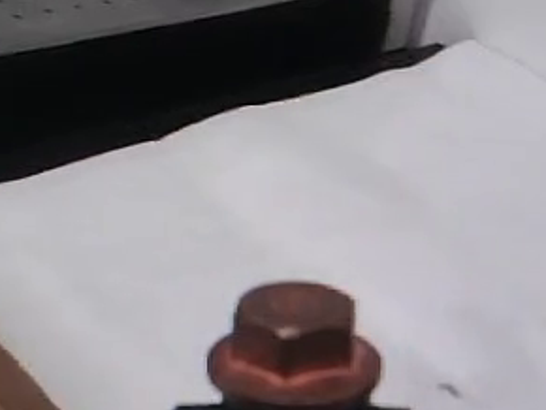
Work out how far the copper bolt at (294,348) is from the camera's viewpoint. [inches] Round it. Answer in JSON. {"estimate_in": 4}
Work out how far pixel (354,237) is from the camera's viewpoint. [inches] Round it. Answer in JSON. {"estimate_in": 23}
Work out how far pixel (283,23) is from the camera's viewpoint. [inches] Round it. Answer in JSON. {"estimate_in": 28}
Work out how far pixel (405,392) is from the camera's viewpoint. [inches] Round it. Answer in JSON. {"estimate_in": 19}
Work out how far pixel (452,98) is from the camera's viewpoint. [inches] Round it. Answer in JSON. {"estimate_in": 29}
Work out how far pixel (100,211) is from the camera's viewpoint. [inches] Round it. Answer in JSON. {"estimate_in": 22}
